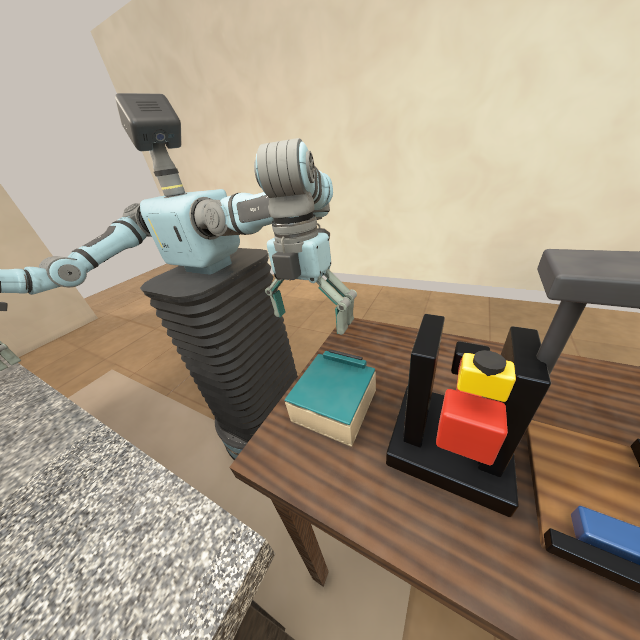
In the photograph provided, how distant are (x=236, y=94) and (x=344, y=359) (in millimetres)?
3393

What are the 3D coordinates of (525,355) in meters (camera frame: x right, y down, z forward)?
(0.239, 0.041, 0.295)

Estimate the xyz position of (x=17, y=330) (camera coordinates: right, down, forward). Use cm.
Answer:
(-299.3, 10.4, 250.2)

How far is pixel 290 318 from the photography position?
8.205 feet

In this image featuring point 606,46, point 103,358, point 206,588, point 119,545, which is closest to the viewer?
point 206,588

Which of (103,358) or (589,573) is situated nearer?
(589,573)

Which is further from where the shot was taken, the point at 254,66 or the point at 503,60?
the point at 254,66

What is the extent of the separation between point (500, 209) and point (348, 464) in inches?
101.57

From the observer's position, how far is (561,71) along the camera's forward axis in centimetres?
164.7

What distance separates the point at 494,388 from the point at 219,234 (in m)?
0.71

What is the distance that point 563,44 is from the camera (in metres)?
1.59

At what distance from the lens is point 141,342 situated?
2479 millimetres

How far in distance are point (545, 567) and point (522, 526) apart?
0.04 m

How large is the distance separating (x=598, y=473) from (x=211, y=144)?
4.07 meters

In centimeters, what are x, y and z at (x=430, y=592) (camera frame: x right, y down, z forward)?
(14.2, 35.0, 32.5)

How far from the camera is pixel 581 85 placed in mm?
1640

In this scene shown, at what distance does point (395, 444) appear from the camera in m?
0.43

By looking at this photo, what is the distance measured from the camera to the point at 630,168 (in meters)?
1.73

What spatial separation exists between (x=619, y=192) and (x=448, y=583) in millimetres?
2774

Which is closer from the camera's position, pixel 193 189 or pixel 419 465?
pixel 419 465

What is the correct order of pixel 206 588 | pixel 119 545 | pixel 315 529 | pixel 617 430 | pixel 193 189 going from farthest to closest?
pixel 193 189
pixel 315 529
pixel 617 430
pixel 119 545
pixel 206 588

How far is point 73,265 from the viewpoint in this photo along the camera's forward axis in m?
0.73

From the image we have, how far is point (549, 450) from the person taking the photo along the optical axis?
414 mm
